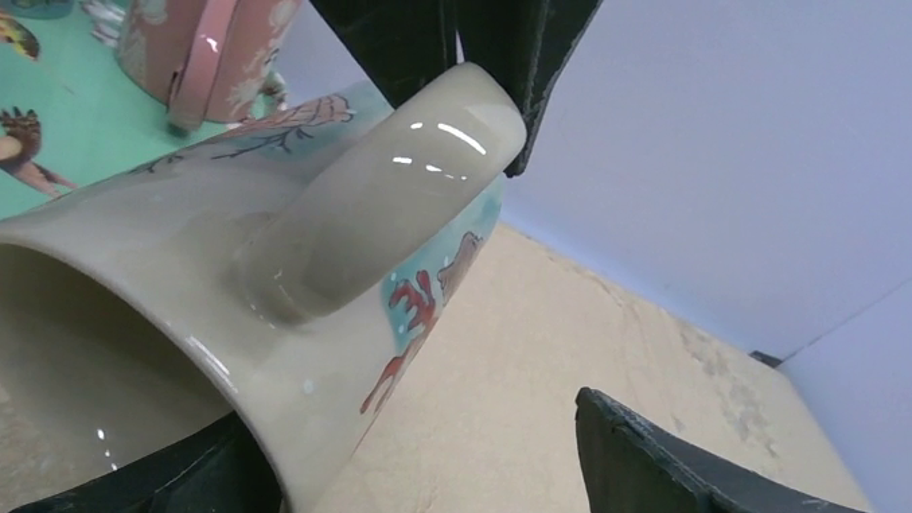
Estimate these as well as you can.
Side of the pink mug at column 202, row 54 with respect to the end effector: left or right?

left

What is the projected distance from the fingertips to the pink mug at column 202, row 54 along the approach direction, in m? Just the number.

0.233

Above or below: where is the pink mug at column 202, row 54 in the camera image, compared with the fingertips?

above

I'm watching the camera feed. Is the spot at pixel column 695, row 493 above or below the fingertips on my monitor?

below

